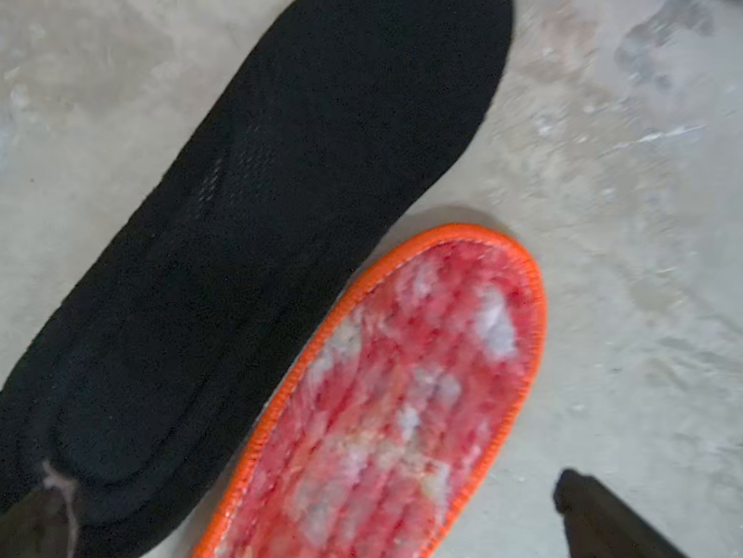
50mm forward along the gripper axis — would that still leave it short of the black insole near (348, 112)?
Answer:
Yes
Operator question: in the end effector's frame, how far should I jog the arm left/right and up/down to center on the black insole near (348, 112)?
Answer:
Right: 8mm, up: 41mm
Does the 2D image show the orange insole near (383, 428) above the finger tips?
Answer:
Yes
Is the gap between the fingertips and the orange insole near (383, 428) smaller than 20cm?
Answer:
Yes
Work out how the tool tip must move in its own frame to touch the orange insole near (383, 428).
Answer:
Right: 19mm, down: 40mm, forward: 55mm
